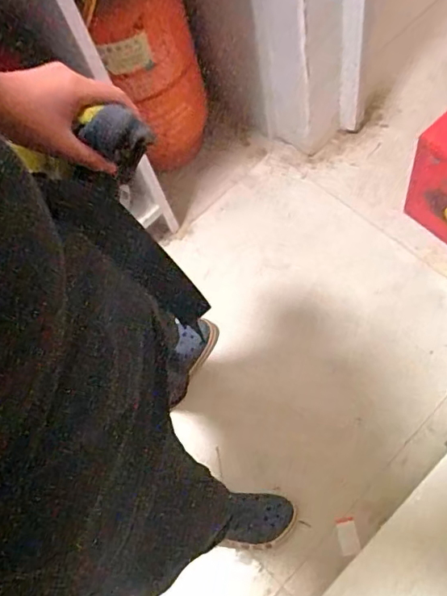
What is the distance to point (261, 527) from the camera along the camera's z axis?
974 millimetres

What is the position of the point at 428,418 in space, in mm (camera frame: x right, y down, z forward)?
(459, 271, 1076)

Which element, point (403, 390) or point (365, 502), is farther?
point (403, 390)

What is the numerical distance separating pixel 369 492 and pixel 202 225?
0.792m

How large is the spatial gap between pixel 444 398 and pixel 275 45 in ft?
3.012

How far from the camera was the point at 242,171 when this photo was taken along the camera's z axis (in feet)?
4.731

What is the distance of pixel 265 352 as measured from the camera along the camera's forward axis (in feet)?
4.154

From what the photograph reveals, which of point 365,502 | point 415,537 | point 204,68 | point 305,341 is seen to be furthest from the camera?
point 204,68

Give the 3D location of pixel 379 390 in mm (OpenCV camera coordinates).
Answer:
(368, 218, 1147)

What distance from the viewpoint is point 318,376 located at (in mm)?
1208

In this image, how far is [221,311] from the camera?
131.8 cm

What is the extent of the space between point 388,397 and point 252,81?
0.874 metres

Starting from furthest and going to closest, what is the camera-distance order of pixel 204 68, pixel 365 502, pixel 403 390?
1. pixel 204 68
2. pixel 403 390
3. pixel 365 502

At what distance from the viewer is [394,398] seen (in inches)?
44.44

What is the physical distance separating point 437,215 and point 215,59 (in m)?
0.684

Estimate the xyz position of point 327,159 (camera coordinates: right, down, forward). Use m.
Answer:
(0.294, -0.378, 1.432)

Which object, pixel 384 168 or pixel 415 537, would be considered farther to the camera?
pixel 384 168

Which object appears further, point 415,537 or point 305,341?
point 305,341

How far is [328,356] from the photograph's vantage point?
1.230m

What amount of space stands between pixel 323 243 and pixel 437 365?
0.427 meters

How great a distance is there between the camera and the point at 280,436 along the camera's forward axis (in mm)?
1147

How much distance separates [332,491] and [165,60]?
1.027 m

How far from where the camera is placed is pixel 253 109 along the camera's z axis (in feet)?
4.715
